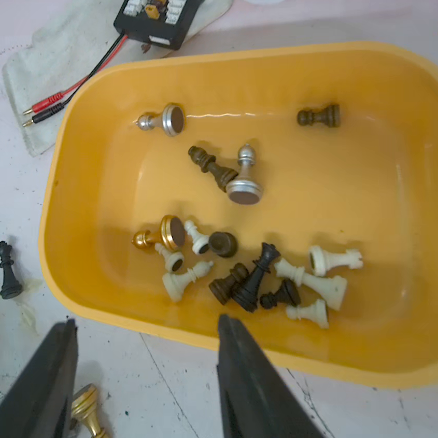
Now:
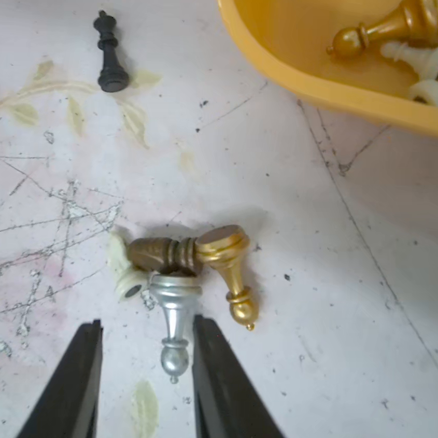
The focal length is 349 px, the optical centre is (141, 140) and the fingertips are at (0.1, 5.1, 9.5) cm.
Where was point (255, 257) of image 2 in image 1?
[107, 403]
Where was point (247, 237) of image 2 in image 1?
[95, 391]
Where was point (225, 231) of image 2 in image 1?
[83, 390]
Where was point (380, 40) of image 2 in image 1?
[153, 242]
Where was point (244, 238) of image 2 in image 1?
[92, 393]
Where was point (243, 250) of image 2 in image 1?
[97, 401]
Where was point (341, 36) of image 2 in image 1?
[136, 236]
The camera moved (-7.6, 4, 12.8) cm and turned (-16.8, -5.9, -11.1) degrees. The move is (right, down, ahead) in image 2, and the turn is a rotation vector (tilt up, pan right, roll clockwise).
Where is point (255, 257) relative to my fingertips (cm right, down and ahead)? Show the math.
Match in image 1: (107, 403)
Lens distortion: small
Corrected for the turn = (107, 403) rotated by (16.8, 5.9, 11.1) degrees = (112, 261)
Disparity in x = 112 - 255 = -143 px
Pixels from centre = 112 - 141 = -29 px
Depth = (focal length × move right - pixels from centre × move ahead) / disparity = (349 × (-7.6) - (-29) × 12.8) / (-143) = (-2652.4 - (-371.2)) / (-143) = -2281.2 / (-143) = 16.0 cm
Right of the camera ≈ 5.2 cm
Down from the camera ≈ 5.0 cm
Offset = (right, down, depth) - fingertips = (5.2, 5.0, 16.0) - (0.1, 5.1, 9.5) = (5.1, -0.1, 6.5) cm
Is that point where the fingertips would close? no
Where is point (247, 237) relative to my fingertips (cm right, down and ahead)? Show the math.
Match in image 1: (95, 391)
Lens distortion: small
Corrected for the turn = (95, 391) rotated by (16.8, 5.9, 11.1) degrees = (104, 250)
Disparity in x = 104 - 247 = -143 px
Pixels from centre = 104 - 141 = -37 px
Depth = (focal length × move right - pixels from centre × move ahead) / disparity = (349 × (-7.6) - (-37) × 12.8) / (-143) = (-2652.4 - (-473.6)) / (-143) = -2178.8 / (-143) = 15.2 cm
Right of the camera ≈ 4.6 cm
Down from the camera ≈ 3.9 cm
Offset = (right, down, depth) - fingertips = (4.6, 3.9, 15.2) - (0.1, 5.1, 9.5) = (4.5, -1.2, 5.7) cm
Is that point where the fingertips would close? no
